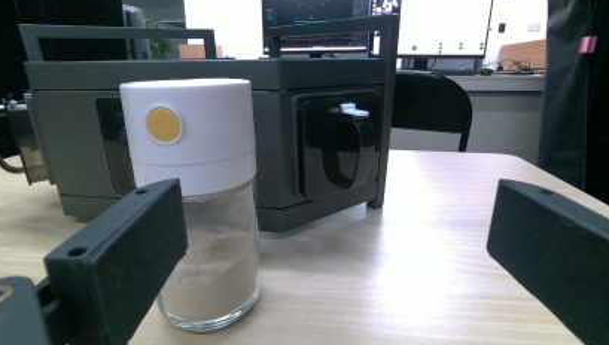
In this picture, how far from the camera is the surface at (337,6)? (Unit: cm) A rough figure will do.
It's about 181 cm away.
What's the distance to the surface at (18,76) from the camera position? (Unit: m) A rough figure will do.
Close to 1.38 m.
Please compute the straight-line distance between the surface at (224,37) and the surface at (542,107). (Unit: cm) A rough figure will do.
343 cm or so.
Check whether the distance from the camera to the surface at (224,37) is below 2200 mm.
no
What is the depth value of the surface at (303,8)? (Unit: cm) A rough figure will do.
183 cm from the camera.
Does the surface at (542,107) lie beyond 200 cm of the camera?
no
